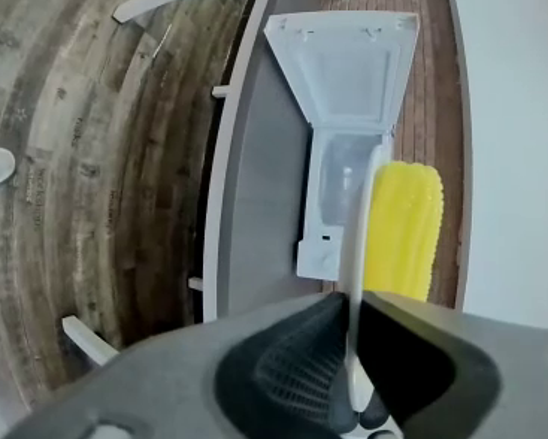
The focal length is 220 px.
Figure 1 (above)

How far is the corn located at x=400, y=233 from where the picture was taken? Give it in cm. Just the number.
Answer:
11.9
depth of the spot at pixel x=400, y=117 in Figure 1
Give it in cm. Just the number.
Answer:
93.7
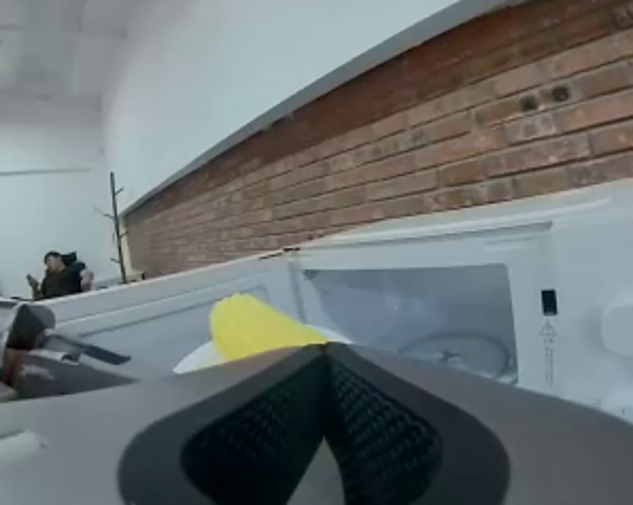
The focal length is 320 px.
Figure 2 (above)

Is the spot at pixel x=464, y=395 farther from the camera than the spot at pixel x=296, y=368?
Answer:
no
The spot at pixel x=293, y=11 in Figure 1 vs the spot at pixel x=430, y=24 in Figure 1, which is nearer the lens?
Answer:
spot at pixel x=293, y=11 in Figure 1
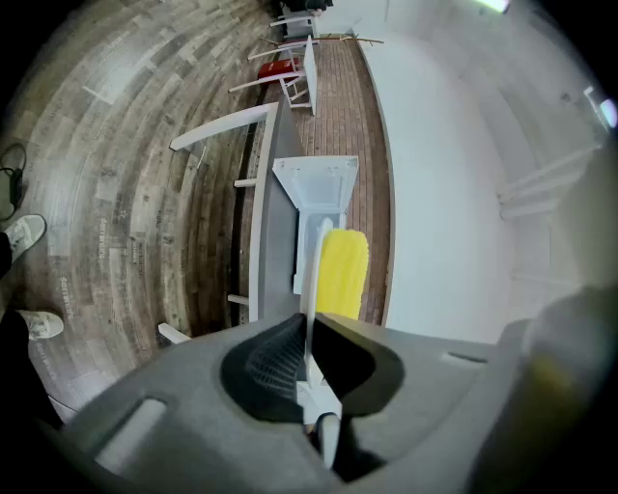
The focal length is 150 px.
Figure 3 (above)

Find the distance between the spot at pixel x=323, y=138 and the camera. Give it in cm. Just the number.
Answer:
122.7
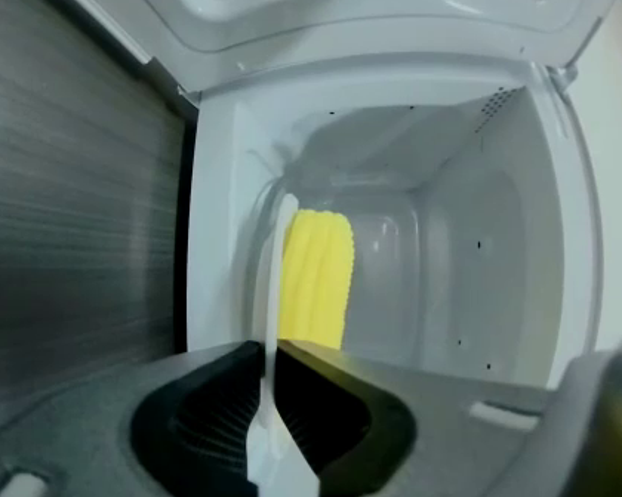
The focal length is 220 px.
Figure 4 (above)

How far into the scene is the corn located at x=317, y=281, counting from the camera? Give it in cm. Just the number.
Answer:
13.6
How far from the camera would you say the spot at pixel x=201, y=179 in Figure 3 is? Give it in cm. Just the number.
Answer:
86.9
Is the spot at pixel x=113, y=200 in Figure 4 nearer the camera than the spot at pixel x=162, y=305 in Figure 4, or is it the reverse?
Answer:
spot at pixel x=113, y=200 in Figure 4
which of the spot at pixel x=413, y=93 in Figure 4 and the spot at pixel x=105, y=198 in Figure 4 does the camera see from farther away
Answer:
spot at pixel x=413, y=93 in Figure 4
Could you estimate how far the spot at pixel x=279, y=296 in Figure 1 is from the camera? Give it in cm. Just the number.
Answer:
54.6
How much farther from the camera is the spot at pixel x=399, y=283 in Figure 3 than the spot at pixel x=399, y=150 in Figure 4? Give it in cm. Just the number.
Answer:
76.6
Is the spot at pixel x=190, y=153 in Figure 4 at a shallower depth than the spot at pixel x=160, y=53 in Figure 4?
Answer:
no
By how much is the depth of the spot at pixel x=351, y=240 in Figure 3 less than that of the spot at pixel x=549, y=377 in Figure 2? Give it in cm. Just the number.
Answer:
9.8
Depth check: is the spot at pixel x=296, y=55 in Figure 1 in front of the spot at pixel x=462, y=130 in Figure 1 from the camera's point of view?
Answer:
yes
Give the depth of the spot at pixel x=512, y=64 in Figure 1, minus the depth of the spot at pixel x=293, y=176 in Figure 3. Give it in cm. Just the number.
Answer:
14.5
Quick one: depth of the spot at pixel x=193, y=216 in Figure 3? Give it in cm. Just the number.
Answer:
84.6
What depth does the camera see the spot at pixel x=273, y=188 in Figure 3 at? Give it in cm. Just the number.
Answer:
43.7
